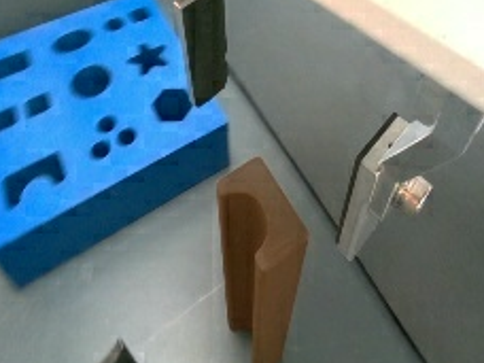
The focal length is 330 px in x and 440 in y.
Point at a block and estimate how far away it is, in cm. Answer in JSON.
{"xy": [96, 126], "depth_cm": 33.2}
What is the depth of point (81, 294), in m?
0.307
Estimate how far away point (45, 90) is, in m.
0.352
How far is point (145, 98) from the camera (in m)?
0.350
